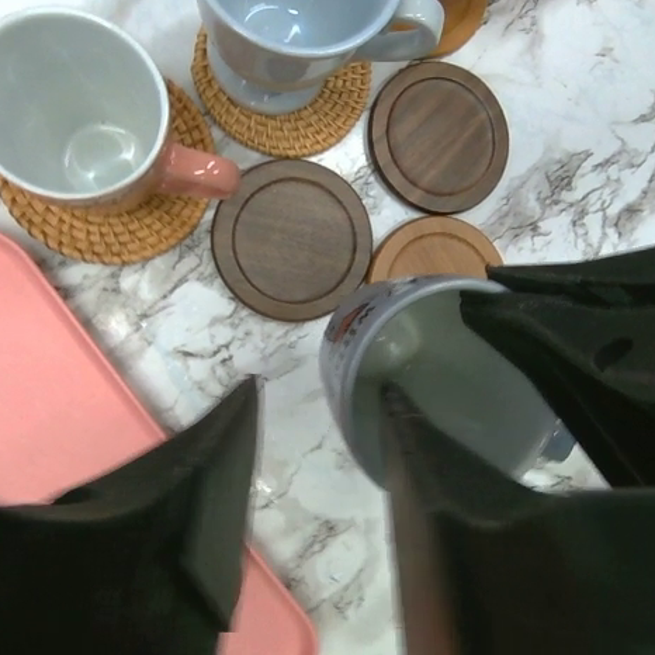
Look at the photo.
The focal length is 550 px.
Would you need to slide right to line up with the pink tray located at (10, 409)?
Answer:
No
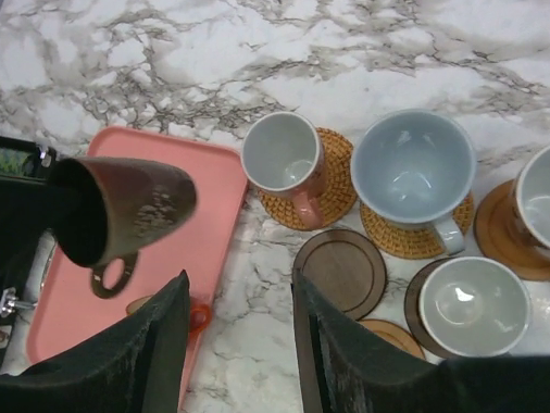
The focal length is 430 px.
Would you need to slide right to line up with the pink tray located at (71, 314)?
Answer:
No
